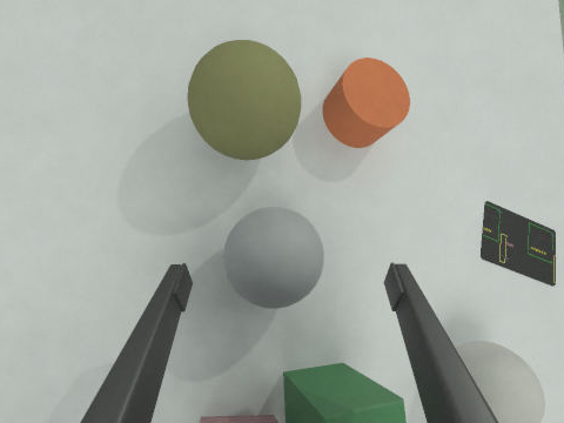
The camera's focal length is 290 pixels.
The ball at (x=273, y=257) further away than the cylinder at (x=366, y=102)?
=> No.
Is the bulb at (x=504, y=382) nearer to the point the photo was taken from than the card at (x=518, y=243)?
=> Yes.
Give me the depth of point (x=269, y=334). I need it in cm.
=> Around 18.4 centimeters.
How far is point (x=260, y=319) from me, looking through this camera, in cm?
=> Estimated at 18.4 centimeters.
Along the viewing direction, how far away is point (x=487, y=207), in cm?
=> Depth: 25.5 centimeters.
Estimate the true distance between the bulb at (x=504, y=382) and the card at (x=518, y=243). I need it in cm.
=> Somewhere around 14.1 centimeters.
